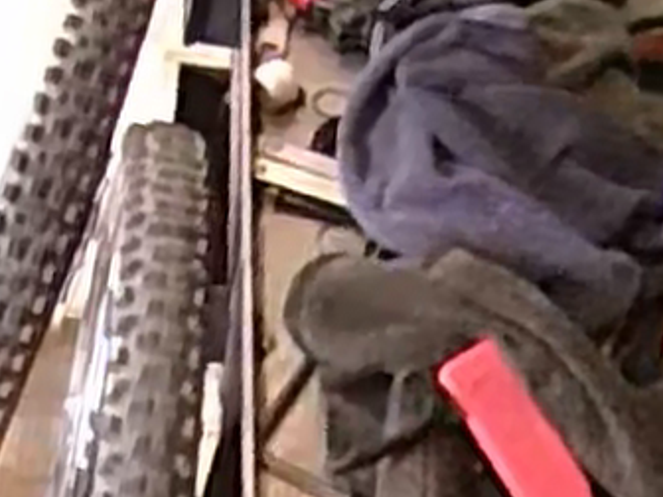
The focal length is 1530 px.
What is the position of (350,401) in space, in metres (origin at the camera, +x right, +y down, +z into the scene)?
(0.008, 0.067, 0.682)

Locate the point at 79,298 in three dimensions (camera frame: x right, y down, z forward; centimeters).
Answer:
(-25.6, 5.1, 155.7)

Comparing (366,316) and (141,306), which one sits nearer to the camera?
(366,316)

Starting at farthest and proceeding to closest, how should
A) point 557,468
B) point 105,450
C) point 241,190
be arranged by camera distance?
point 105,450
point 241,190
point 557,468

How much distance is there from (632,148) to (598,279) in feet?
0.275

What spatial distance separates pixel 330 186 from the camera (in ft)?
2.464

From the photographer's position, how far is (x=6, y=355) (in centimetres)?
112.8

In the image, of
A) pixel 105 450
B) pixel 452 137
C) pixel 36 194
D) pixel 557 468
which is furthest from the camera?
pixel 36 194

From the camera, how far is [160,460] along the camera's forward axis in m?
0.887

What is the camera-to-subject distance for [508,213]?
2.186ft

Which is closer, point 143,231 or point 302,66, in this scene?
point 302,66

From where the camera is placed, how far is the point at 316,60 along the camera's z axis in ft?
2.700

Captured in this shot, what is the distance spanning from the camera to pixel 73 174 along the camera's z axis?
111.6cm

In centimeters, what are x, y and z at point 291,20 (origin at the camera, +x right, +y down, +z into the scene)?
(-2.2, -12.5, 83.0)

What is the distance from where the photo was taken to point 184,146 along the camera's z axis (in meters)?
1.081

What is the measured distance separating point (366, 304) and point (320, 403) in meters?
0.069

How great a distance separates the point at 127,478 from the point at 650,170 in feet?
1.187

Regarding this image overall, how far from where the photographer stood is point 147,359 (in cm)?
91.9

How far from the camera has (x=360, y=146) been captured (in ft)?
2.336

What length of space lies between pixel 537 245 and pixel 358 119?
0.369 feet

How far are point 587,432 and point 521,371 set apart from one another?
0.035 m

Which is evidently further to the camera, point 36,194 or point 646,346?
point 36,194
